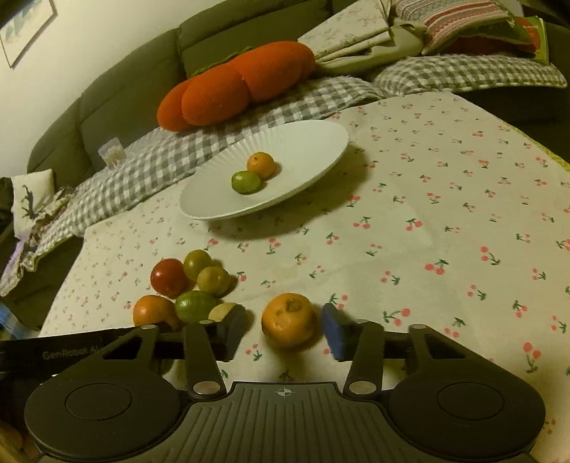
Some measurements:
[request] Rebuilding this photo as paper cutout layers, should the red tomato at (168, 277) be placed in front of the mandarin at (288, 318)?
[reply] no
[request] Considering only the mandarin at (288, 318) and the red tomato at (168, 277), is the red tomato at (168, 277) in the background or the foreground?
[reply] the background
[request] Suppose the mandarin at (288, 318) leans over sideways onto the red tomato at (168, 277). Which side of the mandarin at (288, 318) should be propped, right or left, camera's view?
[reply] left
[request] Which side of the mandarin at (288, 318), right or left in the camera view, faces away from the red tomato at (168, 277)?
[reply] right
